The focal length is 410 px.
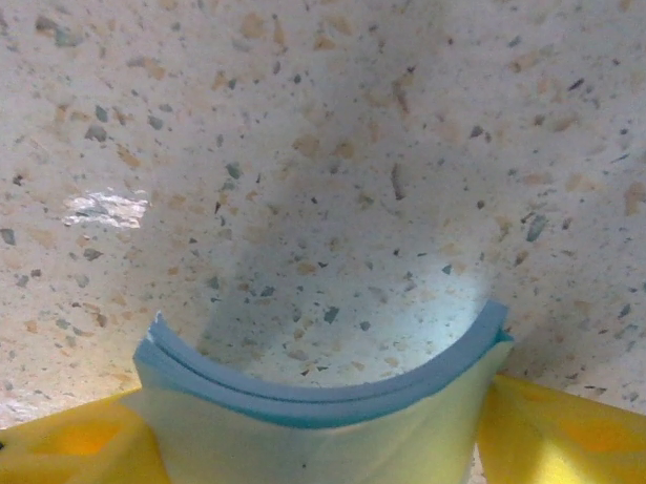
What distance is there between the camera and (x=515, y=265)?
0.249 ft

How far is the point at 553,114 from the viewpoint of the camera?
0.208 feet

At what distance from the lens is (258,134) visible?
6.6 cm

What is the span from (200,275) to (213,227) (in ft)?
0.036

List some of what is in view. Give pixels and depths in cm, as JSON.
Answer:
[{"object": "pale blue flat rectangle", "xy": [316, 409], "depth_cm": 7.3}]

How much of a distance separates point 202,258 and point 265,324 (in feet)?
0.061

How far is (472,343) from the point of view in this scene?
0.266ft

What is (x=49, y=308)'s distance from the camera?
83mm

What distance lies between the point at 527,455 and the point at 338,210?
5.2cm

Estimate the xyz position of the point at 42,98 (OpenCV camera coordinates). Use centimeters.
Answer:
(-4.4, -2.3, 6.5)

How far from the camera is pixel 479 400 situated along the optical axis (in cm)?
8.4

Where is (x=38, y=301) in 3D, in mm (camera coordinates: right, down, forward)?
(-57, 12, 83)

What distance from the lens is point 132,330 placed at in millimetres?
85

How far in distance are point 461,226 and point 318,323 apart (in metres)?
0.034

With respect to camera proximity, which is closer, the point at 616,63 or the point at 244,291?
the point at 616,63

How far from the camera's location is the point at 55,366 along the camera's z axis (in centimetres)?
9.1
